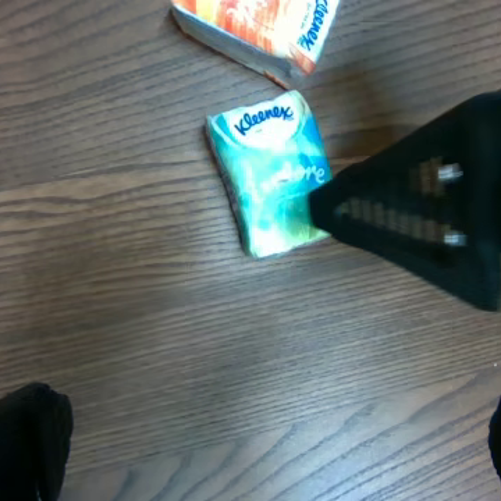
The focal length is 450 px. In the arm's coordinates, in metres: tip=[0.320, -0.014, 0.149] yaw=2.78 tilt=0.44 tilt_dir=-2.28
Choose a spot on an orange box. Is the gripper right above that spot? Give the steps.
Orange box: at (266, 32)
Where the gripper would land: (229, 299)
Gap right in the image ≈ 0.015 m
Gap up in the image ≈ 0.133 m
Image right, in the arm's axes = (cos(yaw), sin(yaw)) = (cos(2.78), sin(2.78)) = (-0.935, 0.354)
Image up, in the arm's axes = (-sin(yaw), cos(yaw)) = (-0.354, -0.935)
Move = gap right · image right + gap up · image up = 0.015 · (-0.935, 0.354) + 0.133 · (-0.354, -0.935) = (-0.061, -0.119) m
New position = tip + move = (0.320, -0.014) + (-0.061, -0.119) = (0.259, -0.133) m
Length of the move = √((-0.061)² + (-0.119)²) = 0.134 m
Lined up (within 0.02 m)? 0.134 ≥ 0.02, so no
